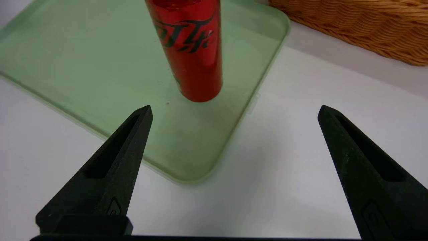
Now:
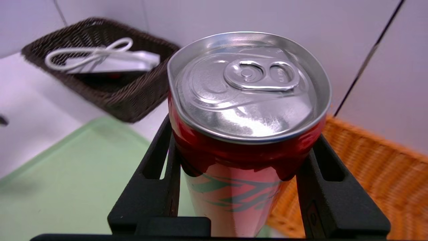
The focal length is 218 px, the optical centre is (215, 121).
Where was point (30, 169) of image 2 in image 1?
[36, 10]
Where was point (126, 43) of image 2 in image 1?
out of view
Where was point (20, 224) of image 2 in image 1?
[50, 50]
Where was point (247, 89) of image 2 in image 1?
out of view
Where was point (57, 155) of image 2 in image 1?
out of view
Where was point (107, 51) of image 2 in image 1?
out of view
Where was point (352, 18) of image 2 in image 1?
out of view
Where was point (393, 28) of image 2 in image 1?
out of view
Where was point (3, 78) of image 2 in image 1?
out of view
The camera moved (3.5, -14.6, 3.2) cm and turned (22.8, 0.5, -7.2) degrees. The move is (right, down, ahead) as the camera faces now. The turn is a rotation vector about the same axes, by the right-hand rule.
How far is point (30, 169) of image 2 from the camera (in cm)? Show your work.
In image 1: (36, 10)
Lens distortion: small
Without the rotation = (36, 10) rotated by (-22.8, -0.5, 7.2) degrees = (64, 86)
Parallax in y = 86 − 169 = -83 px
Pixels from centre = 86 − 121 = -35 px
Depth = (focal length × move down − pixels from centre × move ahead) ÷ parallax = (218 × (-14.6) − (-35) × 3.2) ÷ (-83) = (-3182.8 − (-112)) ÷ (-83) = -3070.8 ÷ (-83) = 37.0 cm
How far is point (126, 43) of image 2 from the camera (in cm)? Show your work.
In image 1: out of view, so can't triangulate
Depth by eye ≈ 41.8 cm
